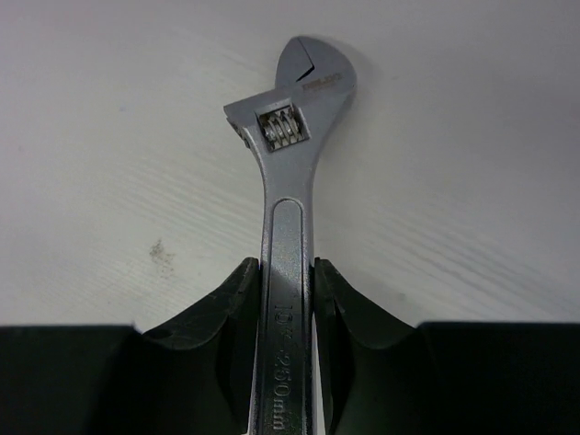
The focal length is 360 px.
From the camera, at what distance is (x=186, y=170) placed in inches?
8.20

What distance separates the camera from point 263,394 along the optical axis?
0.113 meters

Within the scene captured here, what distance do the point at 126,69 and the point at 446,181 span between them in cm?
19.0

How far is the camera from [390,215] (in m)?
0.194

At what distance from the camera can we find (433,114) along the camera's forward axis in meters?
0.186

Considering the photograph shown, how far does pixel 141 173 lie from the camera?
0.697 feet

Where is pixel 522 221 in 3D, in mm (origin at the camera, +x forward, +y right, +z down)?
(185, 119, 2)

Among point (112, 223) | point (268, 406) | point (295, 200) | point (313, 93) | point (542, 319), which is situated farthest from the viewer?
point (112, 223)

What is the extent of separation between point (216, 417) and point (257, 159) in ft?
0.349

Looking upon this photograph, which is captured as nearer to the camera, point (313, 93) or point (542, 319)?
point (313, 93)

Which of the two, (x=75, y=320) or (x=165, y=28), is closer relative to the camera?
(x=165, y=28)

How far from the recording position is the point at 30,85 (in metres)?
0.217

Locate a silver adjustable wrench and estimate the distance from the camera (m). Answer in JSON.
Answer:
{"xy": [290, 134], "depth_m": 0.159}

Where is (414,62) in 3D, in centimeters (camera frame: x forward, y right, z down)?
(18.5, 6.4, -8.0)

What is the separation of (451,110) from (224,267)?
0.488 ft

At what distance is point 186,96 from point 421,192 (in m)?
0.140

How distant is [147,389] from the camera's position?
42mm

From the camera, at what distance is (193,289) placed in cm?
21.4
